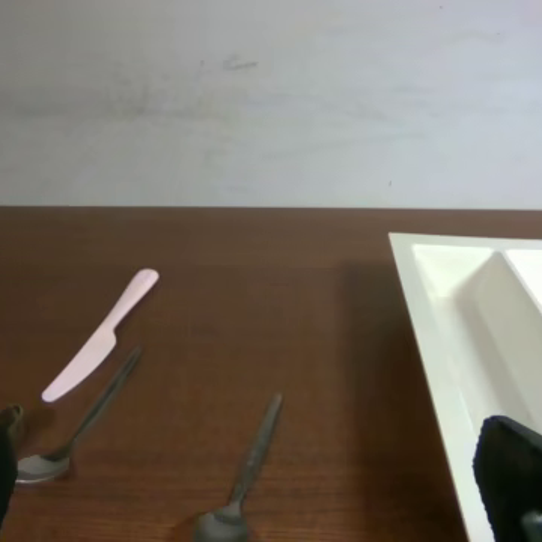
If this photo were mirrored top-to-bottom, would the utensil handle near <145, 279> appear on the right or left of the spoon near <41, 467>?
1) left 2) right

2

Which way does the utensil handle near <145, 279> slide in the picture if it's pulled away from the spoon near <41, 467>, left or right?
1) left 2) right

2

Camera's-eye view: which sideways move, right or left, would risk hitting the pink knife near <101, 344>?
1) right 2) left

2

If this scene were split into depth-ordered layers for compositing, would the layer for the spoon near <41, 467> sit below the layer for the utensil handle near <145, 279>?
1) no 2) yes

1

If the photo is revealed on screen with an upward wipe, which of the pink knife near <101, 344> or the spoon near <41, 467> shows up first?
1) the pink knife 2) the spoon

2

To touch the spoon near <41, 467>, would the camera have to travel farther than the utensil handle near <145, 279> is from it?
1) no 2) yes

1

